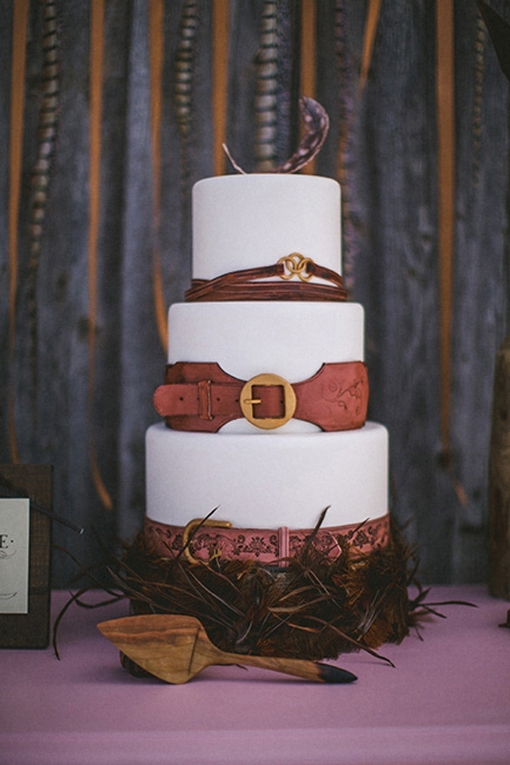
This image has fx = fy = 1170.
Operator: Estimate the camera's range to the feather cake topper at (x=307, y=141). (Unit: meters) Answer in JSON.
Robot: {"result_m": 1.329}
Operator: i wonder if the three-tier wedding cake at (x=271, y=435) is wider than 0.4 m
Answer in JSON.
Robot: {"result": false}
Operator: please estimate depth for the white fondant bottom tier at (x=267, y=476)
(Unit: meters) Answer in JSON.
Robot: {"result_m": 1.183}
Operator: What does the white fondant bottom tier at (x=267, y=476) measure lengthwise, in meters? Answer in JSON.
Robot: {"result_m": 0.246}
